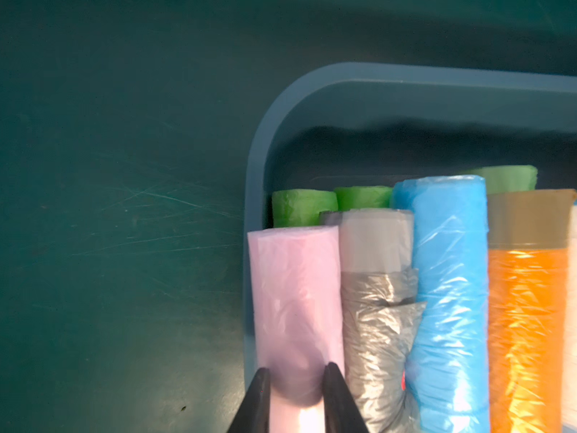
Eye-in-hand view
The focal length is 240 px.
Checking: how far is the orange roll seen at (528, 318) from my camera right now in mm? Answer in a sentence.

Its depth is about 113 mm.

Point (91, 353) is it farther from camera than the grey roll seen at (374, 300)?

Yep.

So how far away from us is the blue roll seen at (449, 280) in this picture in mm? Tell me briefly.

Roughly 109 mm from the viewpoint.

depth from camera for point (505, 26)
(Unit: mm) Tell me briefly.

Somewhere near 196 mm.

Say the depth of point (105, 206). (Unit: mm) Tell me briefly.

Roughly 168 mm.

Which is further off, point (496, 35) or point (401, 308)? Tell me briefly.

Point (496, 35).

